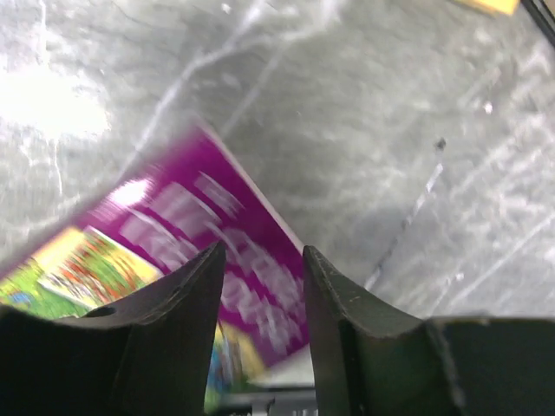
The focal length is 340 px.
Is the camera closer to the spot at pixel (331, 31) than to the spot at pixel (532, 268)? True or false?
true
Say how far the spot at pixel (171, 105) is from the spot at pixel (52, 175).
Approximately 63 millimetres.
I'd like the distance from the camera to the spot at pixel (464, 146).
That's 214 millimetres.
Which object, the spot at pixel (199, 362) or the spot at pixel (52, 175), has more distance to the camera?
The spot at pixel (52, 175) is farther.
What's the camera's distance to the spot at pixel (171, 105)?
The depth is 153 millimetres.
